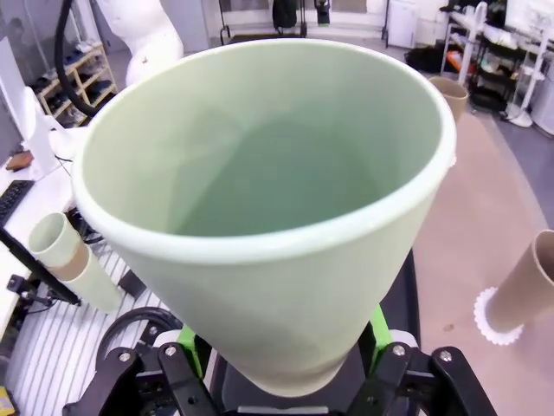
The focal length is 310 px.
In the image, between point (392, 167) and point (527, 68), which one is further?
point (527, 68)

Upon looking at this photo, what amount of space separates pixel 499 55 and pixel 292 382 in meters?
2.935

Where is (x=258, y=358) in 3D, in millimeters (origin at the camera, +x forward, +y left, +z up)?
(88, 6, -42)

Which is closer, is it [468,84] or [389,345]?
[389,345]

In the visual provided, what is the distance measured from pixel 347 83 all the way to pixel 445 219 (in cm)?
49.6

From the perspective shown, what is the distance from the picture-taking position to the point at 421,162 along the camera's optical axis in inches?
2.80

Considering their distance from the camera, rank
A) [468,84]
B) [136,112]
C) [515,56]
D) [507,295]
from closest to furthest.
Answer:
[136,112], [507,295], [515,56], [468,84]

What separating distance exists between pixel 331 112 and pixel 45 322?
785mm

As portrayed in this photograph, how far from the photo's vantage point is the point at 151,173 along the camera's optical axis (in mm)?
94

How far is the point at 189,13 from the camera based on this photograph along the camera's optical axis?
3.069 metres

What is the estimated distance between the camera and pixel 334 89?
9.6 centimetres

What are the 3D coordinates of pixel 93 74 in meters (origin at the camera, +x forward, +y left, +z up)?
(2.604, 1.910, 1.480)

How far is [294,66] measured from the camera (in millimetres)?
97

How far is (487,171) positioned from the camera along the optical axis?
1.888 feet

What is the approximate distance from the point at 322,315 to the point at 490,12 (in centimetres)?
357.1

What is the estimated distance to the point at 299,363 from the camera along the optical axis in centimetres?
9.3

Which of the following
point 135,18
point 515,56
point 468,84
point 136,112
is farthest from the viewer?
point 468,84

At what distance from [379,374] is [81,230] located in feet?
2.609

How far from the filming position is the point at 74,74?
2325mm

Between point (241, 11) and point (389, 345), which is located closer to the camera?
point (389, 345)

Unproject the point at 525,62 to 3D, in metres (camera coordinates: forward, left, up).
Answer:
(1.855, -2.156, 1.344)

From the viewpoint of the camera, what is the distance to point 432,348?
366 millimetres

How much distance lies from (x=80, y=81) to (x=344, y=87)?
3260 mm
